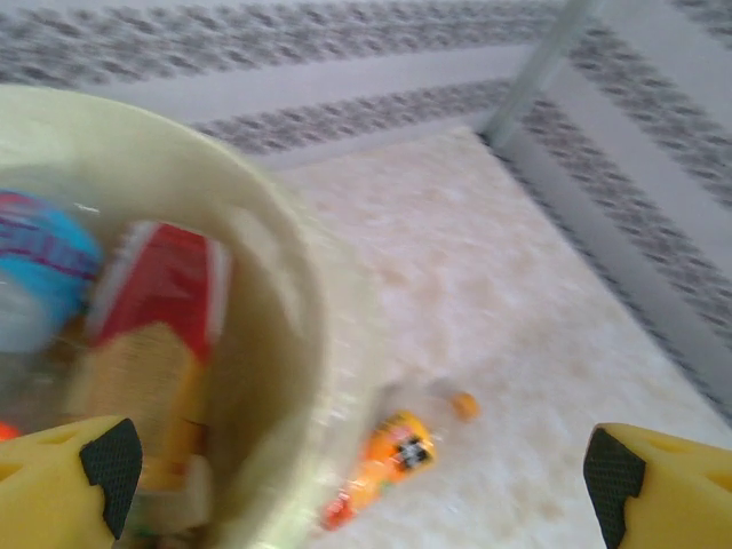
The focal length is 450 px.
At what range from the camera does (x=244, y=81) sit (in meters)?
0.496

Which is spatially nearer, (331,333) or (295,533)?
(295,533)

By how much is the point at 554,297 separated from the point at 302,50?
487 mm

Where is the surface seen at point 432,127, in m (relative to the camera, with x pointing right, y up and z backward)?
(0.129, 0.260, -0.776)

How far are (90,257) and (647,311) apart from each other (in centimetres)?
81.8

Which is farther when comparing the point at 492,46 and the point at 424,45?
the point at 492,46

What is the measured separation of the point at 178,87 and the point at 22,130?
0.817ft

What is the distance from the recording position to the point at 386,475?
1.357 feet

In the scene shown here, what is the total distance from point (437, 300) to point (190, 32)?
16.37 inches

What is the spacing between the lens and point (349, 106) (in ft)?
2.041

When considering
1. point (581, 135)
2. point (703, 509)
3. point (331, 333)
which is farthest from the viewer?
point (581, 135)

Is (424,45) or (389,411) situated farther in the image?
(424,45)

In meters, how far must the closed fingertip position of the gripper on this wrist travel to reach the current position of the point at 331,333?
0.105

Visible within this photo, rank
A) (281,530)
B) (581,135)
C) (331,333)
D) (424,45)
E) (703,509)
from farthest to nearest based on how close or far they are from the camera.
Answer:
(581,135) → (424,45) → (331,333) → (281,530) → (703,509)

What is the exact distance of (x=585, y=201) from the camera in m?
0.782

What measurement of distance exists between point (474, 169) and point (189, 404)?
2.191 ft

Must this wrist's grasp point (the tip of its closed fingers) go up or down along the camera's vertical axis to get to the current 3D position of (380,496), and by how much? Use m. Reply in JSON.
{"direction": "down", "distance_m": 0.188}

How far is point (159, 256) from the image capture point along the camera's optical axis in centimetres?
24.4

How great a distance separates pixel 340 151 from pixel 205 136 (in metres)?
0.472

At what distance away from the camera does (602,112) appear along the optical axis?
0.712m

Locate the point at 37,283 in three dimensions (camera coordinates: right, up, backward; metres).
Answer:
(-0.153, -0.002, -0.211)

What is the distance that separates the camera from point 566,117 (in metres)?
0.762

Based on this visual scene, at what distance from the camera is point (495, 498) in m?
0.488

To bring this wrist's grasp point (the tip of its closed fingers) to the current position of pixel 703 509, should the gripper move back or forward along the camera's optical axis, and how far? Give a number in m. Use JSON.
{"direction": "back", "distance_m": 0.030}

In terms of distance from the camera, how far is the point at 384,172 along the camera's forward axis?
709 millimetres

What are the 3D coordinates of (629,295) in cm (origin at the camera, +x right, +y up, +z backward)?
(46.8, -3.0, -77.0)

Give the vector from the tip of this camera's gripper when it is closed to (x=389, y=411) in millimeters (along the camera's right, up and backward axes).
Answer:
(34, -115, -412)
